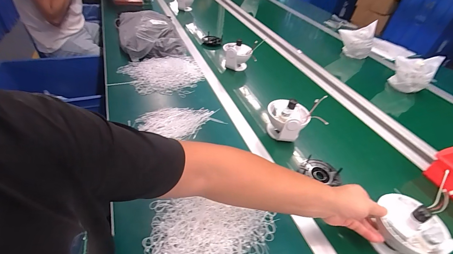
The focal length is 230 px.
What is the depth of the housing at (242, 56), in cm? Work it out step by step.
Edge pixels: (223, 45), (261, 45)
Actual span ~ 15.8 cm
Apparent span = 261 - 223 = 38 px
Distance = focal length * actual span / apparent span = 230 * 15.8 / 38 = 95.6 cm
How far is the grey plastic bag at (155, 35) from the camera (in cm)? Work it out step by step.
Edge pixels: (119, 43), (184, 43)
Actual span ~ 28.8 cm
Apparent span = 184 - 119 = 65 px
Distance = focal length * actual span / apparent span = 230 * 28.8 / 65 = 101.9 cm
